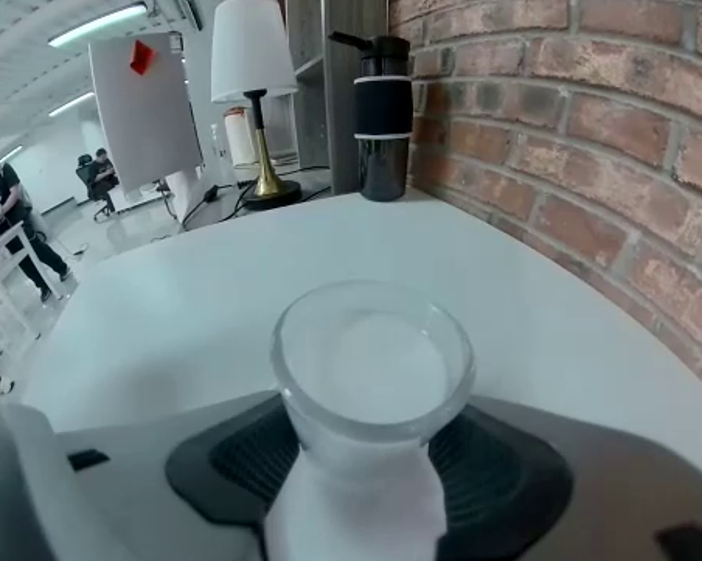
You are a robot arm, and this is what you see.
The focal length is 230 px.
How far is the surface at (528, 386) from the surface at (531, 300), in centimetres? The distance is about 9.5 centimetres.
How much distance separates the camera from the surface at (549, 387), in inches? Estimated at 4.9 inches.
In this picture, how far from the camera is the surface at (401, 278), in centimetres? Depth: 22.2 centimetres.
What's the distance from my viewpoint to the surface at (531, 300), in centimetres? Depth: 18.8 centimetres.
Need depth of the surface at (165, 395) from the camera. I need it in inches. Close to 5.3 inches.
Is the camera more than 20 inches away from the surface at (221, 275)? No
